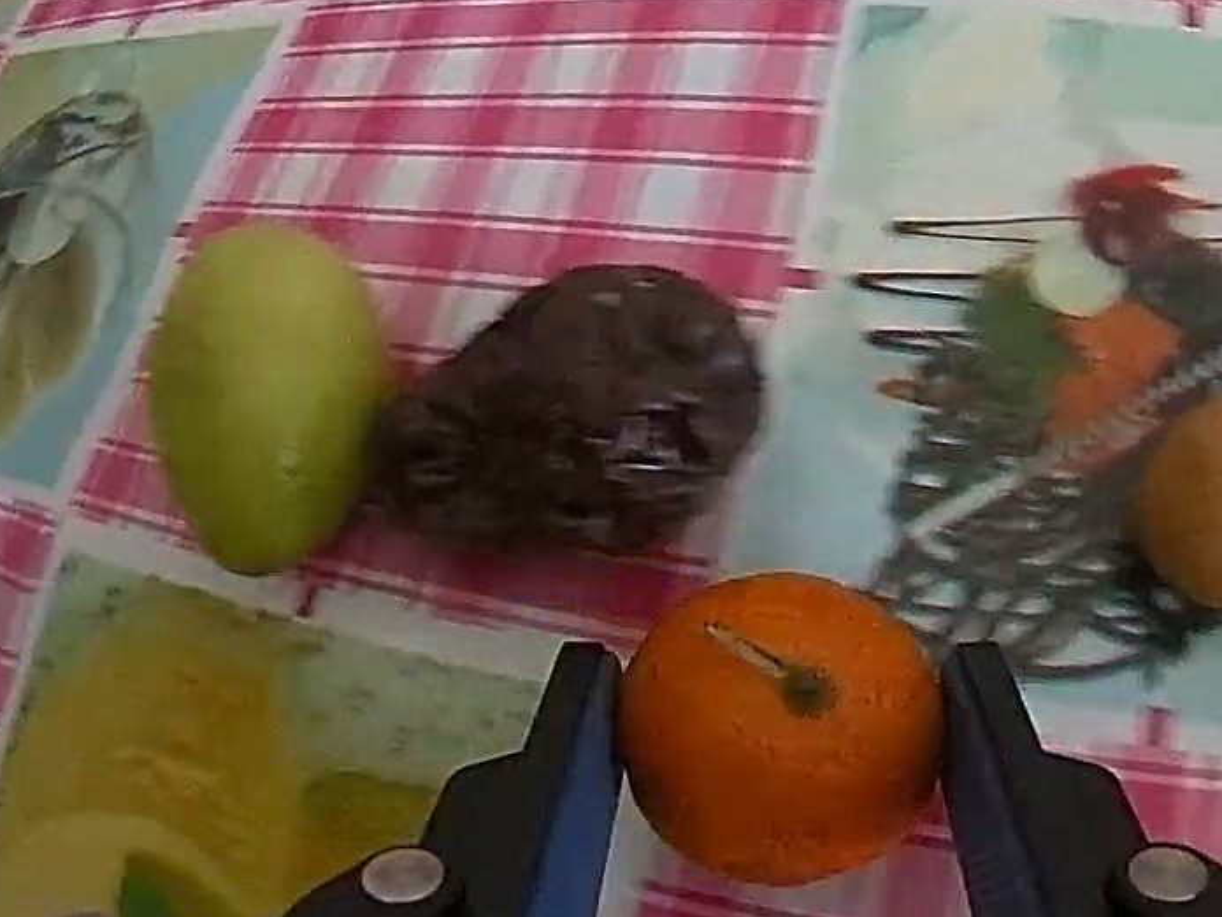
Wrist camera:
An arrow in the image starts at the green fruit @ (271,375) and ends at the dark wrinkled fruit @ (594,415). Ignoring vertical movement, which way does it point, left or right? right
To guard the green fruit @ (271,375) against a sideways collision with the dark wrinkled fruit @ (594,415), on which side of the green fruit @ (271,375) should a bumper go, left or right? right
